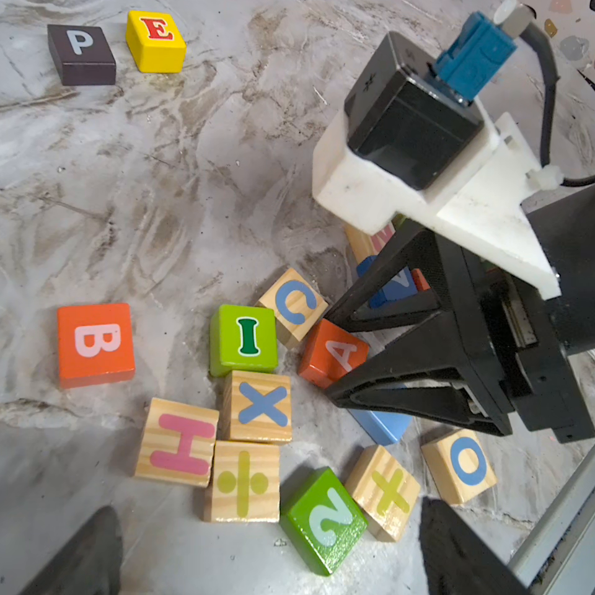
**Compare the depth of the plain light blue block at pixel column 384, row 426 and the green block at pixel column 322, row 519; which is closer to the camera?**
The green block is nearer the lens.

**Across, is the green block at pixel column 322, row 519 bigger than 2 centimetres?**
Yes

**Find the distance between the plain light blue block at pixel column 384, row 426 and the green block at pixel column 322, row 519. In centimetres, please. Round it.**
Looks like 6 centimetres.

